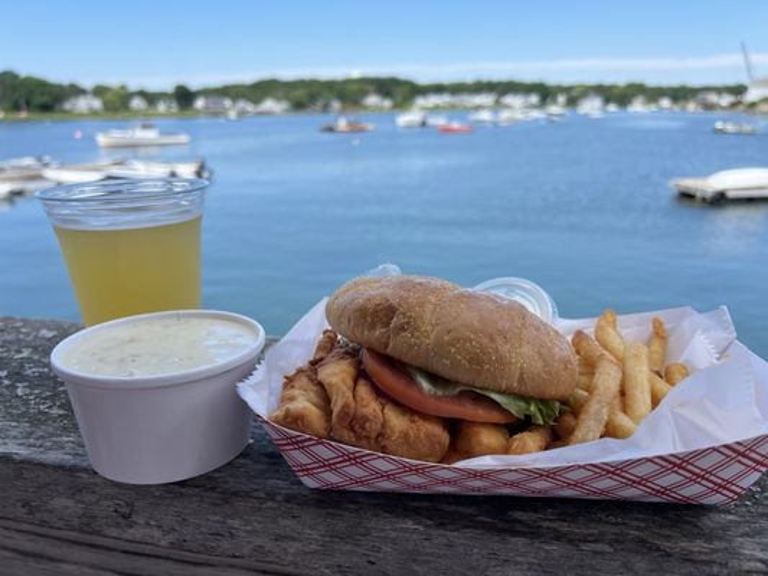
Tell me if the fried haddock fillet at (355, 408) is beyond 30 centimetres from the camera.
yes
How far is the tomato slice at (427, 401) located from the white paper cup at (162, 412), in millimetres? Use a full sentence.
The estimated distance from the white paper cup at (162, 412) to the tomato slice at (427, 401) is 119 millimetres.
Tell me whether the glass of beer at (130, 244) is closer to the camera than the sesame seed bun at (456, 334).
no
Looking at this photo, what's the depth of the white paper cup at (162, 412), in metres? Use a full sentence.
From the lens, the white paper cup at (162, 412) is about 0.456 metres away.
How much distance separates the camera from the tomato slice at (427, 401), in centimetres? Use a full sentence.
The distance between the lens and the tomato slice at (427, 401) is 46.3 centimetres.
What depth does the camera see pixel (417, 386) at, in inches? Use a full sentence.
From the viewpoint of this photo, pixel (417, 386) is 18.5 inches away.
